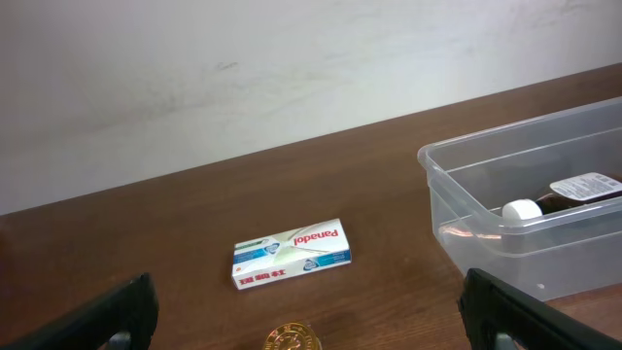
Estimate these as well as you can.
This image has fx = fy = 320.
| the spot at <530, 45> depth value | 61.3 cm |
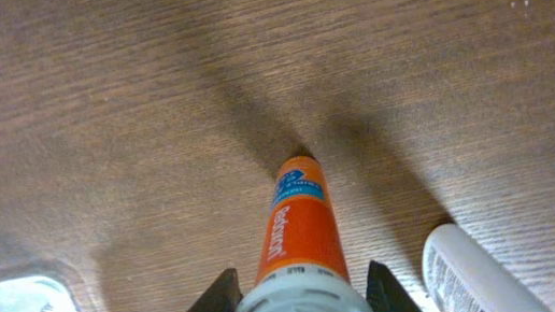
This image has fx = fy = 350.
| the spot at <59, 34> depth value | 19.7 cm |
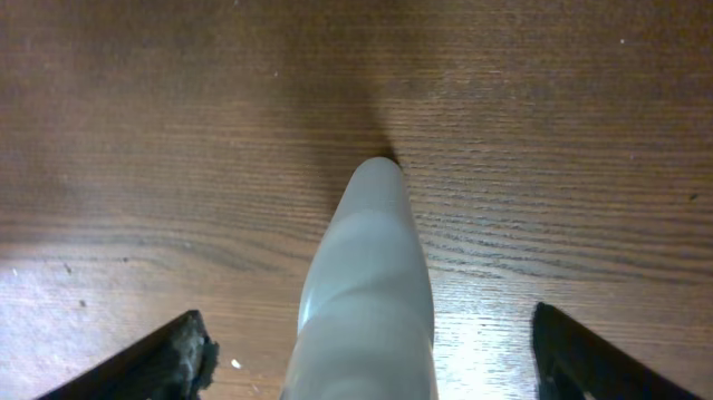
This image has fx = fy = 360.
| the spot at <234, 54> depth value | 15.9 cm |
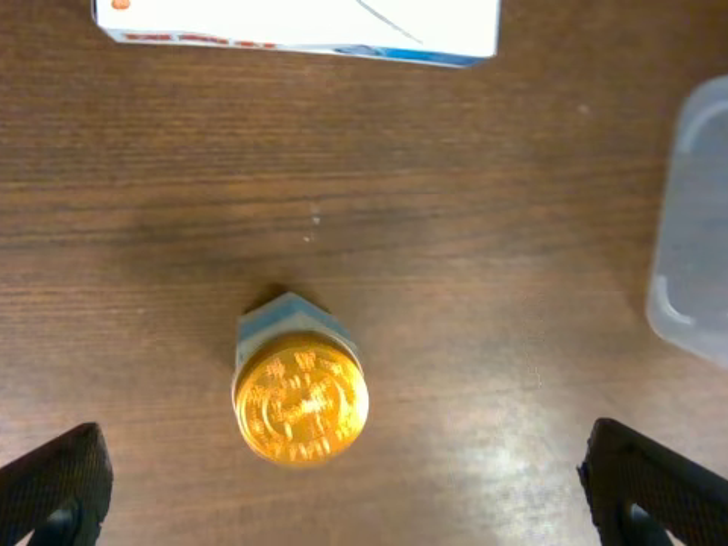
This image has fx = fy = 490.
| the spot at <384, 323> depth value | 20.0 cm |
